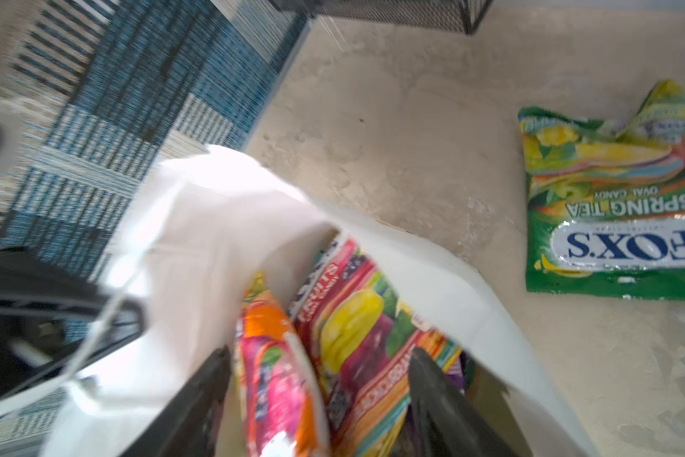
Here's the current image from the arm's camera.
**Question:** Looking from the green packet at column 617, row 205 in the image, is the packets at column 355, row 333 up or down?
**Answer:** down

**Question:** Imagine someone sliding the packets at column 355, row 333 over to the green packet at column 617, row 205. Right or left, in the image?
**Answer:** right

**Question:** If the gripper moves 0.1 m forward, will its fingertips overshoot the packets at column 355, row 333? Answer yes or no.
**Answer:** yes

